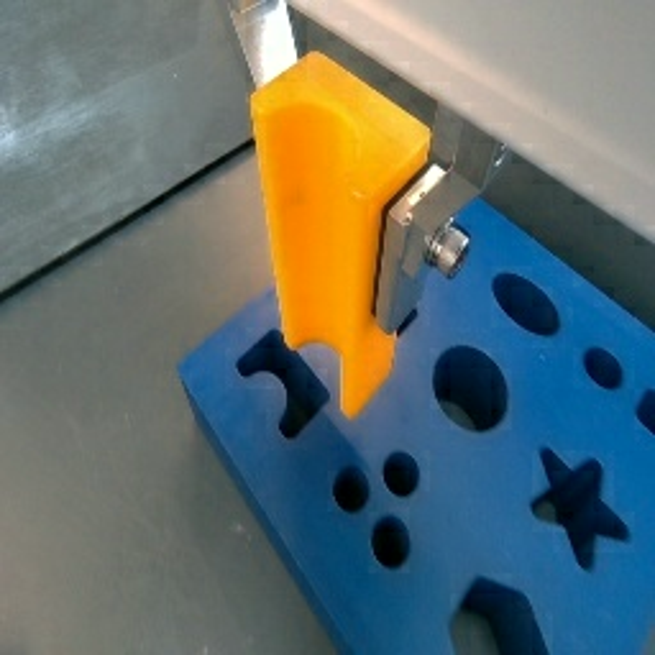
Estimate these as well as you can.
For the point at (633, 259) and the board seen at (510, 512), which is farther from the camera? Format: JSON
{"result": "point at (633, 259)"}
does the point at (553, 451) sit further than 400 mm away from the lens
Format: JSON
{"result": false}
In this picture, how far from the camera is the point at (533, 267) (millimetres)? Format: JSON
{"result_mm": 271}
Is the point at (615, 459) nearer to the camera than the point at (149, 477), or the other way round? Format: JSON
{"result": "point at (615, 459)"}
